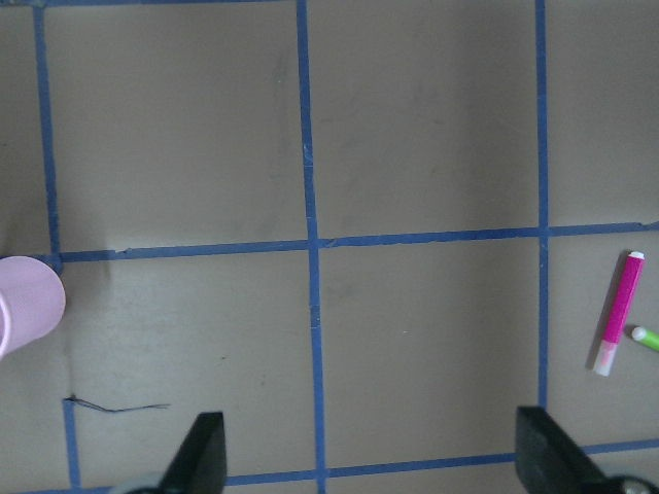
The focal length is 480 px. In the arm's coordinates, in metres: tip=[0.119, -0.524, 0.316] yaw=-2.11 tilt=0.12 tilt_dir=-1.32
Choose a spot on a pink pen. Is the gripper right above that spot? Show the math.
Pink pen: pixel (634, 261)
Going straight down, the gripper lands at: (321, 301)
Error right in the picture ≈ 0.314 m
Error up in the picture ≈ 0.032 m
Picture right, in the arm's axes = (cos(yaw), sin(yaw)) = (cos(-2.11), sin(-2.11)) = (-0.513, -0.858)
Picture up, in the arm's axes = (-sin(yaw), cos(yaw)) = (0.858, -0.513)
Move = error right × picture right + error up × picture up = 0.314 × (-0.513, -0.858) + 0.032 × (0.858, -0.513) = (-0.134, -0.286) m
Goal = tip + move = (0.119, -0.524) + (-0.134, -0.286) = (-0.015, -0.810) m
Length of the move = √((-0.134)² + (-0.286)²) = 0.316 m
Lined up (within 0.02 m)? 0.316 ≥ 0.02, so no
